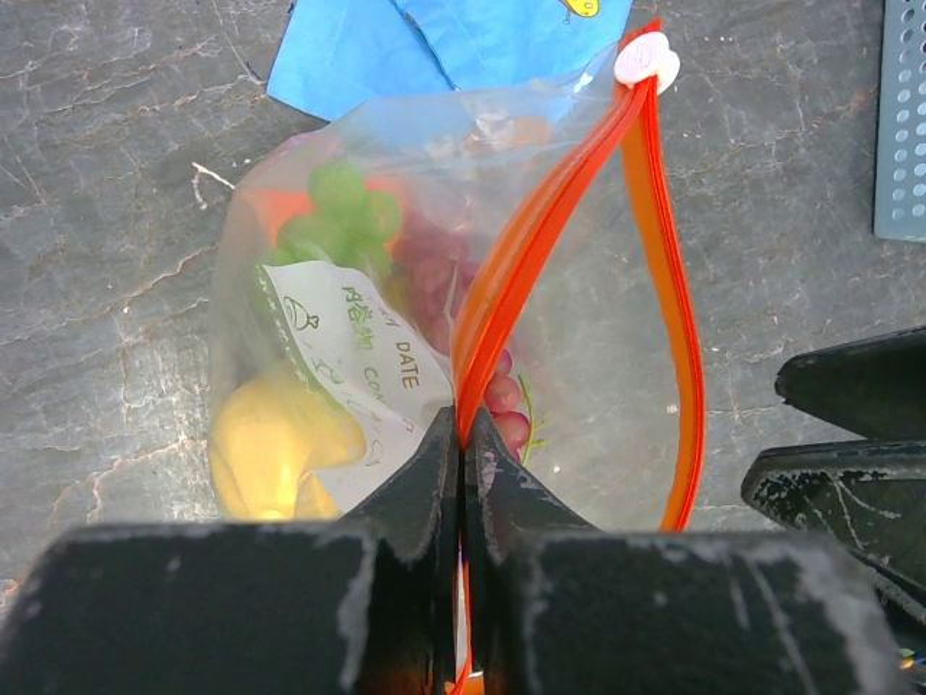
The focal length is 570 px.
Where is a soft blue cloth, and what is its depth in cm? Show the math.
Pixel: (349, 51)
Opposite edges: (277, 60), (588, 60)
Span in the image = 588 - 277 = 311 px
Physical span ≈ 18.6 cm
Depth = focal length · physical span / span in the image = 570 · 18.6 / 311 = 34.1 cm
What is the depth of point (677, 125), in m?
0.39
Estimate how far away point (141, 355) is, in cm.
30.2
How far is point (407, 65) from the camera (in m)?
0.33
